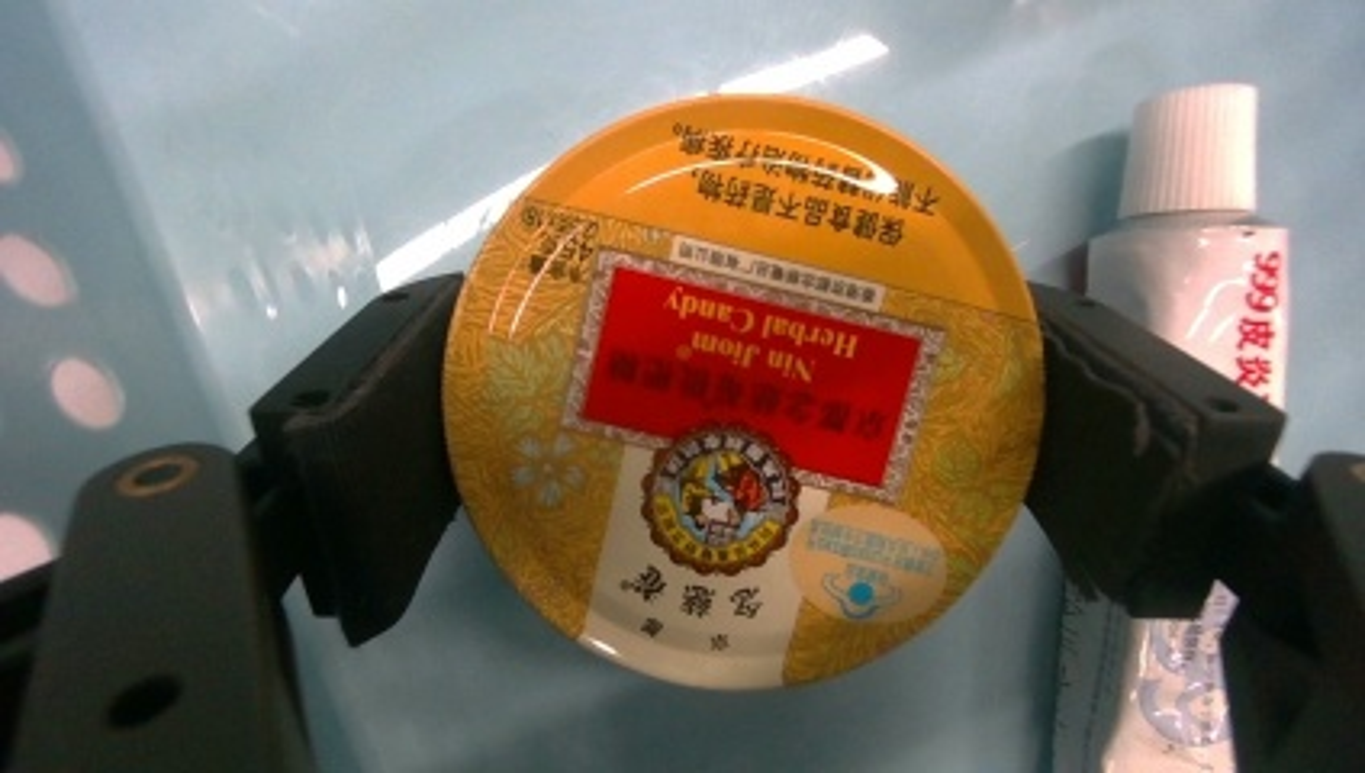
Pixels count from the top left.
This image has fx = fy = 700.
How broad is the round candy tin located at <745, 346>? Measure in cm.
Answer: Probably around 6.5 centimeters.
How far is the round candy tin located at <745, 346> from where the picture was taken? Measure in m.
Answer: It's about 0.075 meters away.
